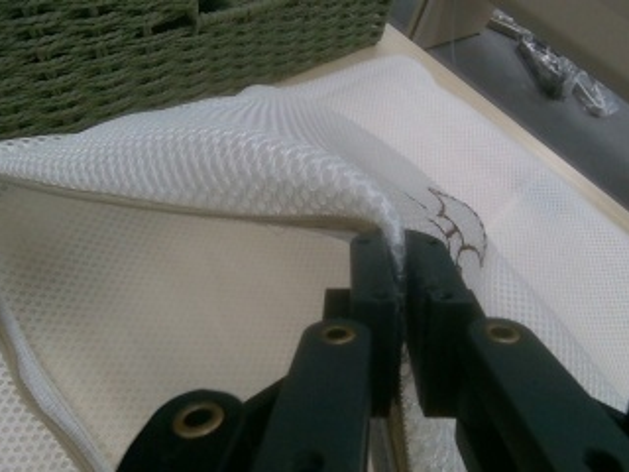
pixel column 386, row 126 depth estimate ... 15 inches
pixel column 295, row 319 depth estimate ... 10 inches
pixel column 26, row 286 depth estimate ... 9 inches
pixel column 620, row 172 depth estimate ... 65 inches
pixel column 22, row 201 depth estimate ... 9 inches
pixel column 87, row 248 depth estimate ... 9 inches
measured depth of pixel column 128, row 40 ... 10 inches
